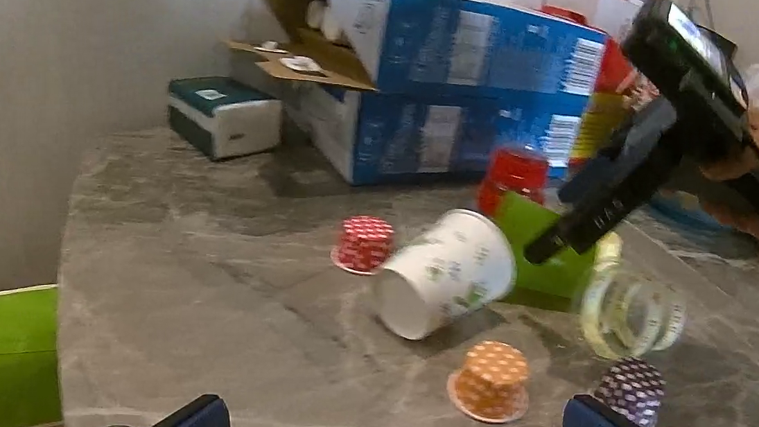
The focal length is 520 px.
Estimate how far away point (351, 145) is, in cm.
48.5
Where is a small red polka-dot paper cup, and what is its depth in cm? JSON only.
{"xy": [366, 241], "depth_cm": 37.5}
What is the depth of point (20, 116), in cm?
48.5
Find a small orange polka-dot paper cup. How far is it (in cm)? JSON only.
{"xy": [489, 388], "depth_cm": 27.3}
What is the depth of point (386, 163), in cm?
50.4
